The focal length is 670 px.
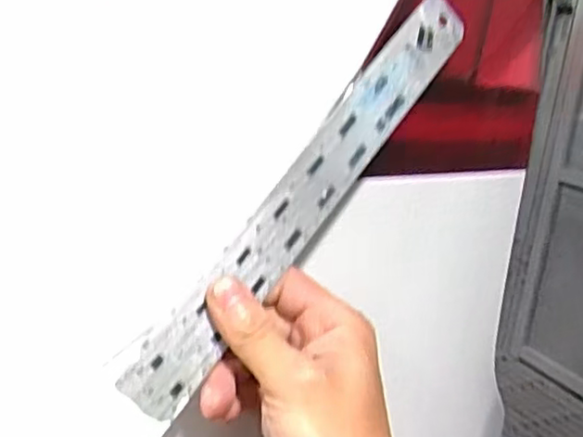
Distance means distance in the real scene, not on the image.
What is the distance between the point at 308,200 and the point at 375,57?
0.304ft

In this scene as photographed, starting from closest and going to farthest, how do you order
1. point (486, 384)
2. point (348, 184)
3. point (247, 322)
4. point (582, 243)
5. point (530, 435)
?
1. point (247, 322)
2. point (348, 184)
3. point (486, 384)
4. point (530, 435)
5. point (582, 243)

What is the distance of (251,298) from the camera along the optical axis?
0.298m

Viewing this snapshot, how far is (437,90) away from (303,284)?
10.66 inches

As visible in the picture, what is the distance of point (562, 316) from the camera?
2023 mm

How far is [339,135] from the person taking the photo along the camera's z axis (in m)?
0.343

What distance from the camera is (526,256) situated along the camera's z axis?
217.3cm

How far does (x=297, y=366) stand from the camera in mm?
274

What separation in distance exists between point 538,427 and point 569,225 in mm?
602

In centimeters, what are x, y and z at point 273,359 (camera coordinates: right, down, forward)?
(-0.7, 5.8, 27.7)

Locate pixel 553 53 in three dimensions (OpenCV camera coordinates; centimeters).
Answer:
(81.4, -51.2, 209.6)

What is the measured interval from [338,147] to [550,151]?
1967 millimetres

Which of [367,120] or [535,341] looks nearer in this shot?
[367,120]

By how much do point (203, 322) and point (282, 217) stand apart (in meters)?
0.063

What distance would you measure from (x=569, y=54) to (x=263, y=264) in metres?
1.992

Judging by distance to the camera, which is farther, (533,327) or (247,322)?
(533,327)

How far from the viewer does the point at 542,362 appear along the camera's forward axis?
2.104 metres

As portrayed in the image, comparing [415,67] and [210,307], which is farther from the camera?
[415,67]

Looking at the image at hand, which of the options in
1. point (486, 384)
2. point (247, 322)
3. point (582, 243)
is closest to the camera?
point (247, 322)

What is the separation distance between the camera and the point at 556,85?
2098 millimetres

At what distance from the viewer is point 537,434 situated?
1.749 meters

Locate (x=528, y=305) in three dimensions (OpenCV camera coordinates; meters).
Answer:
(0.757, 0.278, 2.157)

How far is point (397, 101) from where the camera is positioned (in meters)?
0.363
